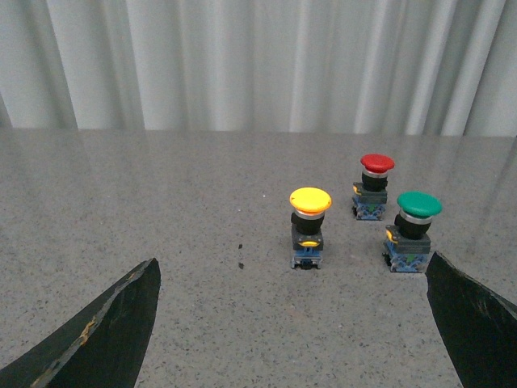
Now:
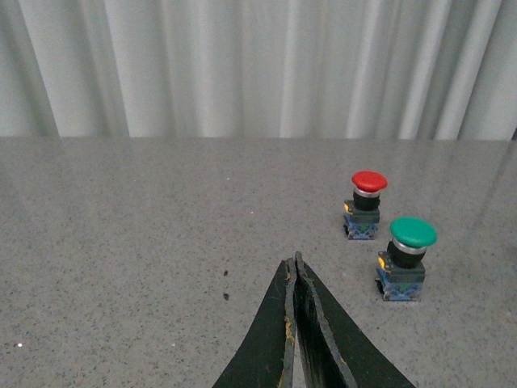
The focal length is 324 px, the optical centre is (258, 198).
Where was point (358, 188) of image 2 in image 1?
[366, 169]
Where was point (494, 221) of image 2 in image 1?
[498, 206]
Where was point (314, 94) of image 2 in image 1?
[323, 90]
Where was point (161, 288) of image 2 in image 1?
[180, 258]
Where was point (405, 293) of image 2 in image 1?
[411, 265]
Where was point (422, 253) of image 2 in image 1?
[428, 223]
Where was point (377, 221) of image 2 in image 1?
[385, 201]
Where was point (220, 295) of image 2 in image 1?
[236, 265]
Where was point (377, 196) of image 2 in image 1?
[385, 177]
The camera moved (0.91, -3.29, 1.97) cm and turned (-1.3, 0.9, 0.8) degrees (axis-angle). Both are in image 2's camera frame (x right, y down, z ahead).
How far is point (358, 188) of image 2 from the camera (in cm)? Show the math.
Same point in image 1: (366, 169)
Lens distortion: small
Without the rotation = (366, 169) rotated by (1.3, -0.9, -0.8) degrees = (360, 160)
Parallax in y = 160 − 188 = -28 px
Pixels from centre = 160 − 198 = -38 px
Depth = (focal length × move down − pixels from centre × move ahead) / parallax = (324 × (-3.29) − (-38) × 1.97) / (-28) = (-1065.96 − (-74.86)) / (-28) = -991.1 / (-28) = 35.4 cm
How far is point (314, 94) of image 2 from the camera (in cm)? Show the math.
Same point in image 1: (323, 90)
Lens distortion: small
Without the rotation = (323, 90) rotated by (1.3, -0.9, -0.8) degrees = (317, 81)
Parallax in y = 81 − 94 = -13 px
Pixels from centre = 81 − 198 = -117 px
Depth = (focal length × move down − pixels from centre × move ahead) / parallax = (324 × (-3.29) − (-117) × 1.97) / (-13) = (-1065.96 − (-230.49)) / (-13) = -835.47 / (-13) = 64.3 cm
